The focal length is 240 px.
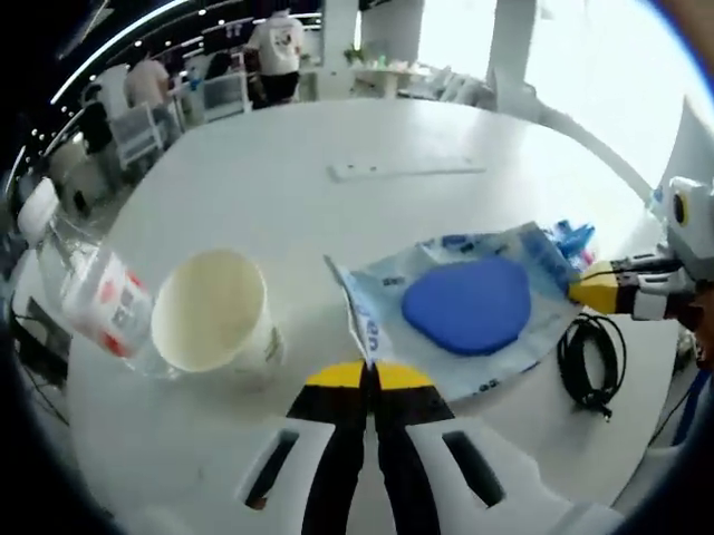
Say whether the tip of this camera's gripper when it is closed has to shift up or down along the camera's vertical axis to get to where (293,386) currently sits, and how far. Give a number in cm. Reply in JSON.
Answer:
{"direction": "down", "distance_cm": 3.8}

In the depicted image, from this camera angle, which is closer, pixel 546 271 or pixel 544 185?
pixel 546 271

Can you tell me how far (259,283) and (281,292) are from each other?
0.282ft

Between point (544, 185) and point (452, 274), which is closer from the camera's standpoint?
point (452, 274)

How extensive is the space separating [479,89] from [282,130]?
2298mm

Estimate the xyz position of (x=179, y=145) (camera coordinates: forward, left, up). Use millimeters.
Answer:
(485, 568, 350)

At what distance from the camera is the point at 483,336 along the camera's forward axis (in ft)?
0.46

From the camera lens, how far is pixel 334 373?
9.5cm

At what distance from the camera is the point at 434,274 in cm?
17.0

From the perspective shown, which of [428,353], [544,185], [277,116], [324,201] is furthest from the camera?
[277,116]

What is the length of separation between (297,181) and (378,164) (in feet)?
0.43

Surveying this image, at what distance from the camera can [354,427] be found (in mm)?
63

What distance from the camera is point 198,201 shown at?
283 mm

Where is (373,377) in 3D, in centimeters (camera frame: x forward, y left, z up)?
(10.3, -0.3, -5.5)

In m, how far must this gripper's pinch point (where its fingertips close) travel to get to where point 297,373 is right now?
0.06

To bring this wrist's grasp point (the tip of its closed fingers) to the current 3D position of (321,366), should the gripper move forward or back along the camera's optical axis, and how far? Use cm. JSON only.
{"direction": "forward", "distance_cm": 3.2}

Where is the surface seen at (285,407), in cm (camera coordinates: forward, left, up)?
(13.3, 5.6, -10.1)

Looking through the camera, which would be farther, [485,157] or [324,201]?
[485,157]

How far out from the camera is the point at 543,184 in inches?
15.13

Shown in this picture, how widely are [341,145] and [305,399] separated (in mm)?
419

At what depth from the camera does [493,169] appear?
15.23 inches

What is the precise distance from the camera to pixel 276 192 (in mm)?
293

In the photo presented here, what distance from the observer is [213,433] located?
10.9 centimetres

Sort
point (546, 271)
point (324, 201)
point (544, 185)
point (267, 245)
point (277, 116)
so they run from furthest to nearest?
1. point (277, 116)
2. point (544, 185)
3. point (324, 201)
4. point (267, 245)
5. point (546, 271)

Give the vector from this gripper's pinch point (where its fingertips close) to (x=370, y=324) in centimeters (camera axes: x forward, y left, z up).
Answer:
(0.8, -0.5, 1.4)

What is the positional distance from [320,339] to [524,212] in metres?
0.34

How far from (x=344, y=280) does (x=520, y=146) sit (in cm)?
71.6
